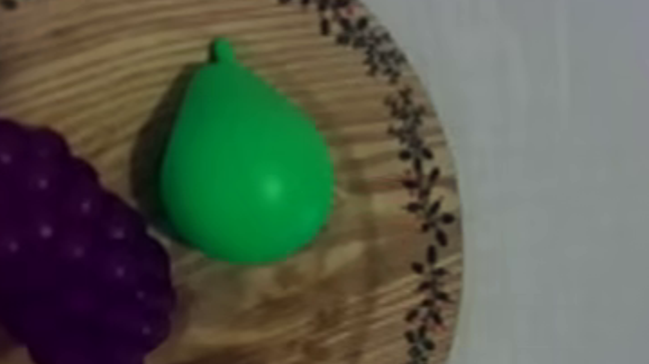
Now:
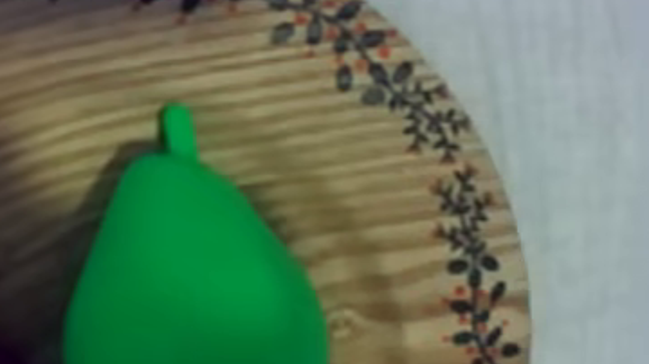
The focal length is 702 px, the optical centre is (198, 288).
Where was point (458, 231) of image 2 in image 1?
[403, 131]
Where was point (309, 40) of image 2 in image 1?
[302, 2]
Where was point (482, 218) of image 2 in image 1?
[418, 122]
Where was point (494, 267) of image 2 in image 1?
[430, 157]
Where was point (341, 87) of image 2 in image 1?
[323, 32]
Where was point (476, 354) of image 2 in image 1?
[424, 220]
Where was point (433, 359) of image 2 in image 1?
[394, 221]
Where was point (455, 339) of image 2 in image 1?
[408, 208]
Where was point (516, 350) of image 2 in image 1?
[451, 219]
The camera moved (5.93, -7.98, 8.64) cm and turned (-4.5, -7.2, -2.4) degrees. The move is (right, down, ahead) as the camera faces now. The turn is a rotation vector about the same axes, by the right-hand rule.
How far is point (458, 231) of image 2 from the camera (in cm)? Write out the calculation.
Same point in image 1: (403, 131)
Lens distortion: too large to triangulate
Estimated depth ≈ 22.9 cm
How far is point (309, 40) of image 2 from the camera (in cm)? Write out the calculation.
Same point in image 1: (302, 2)
Lens distortion: too large to triangulate
Estimated depth ≈ 20.5 cm
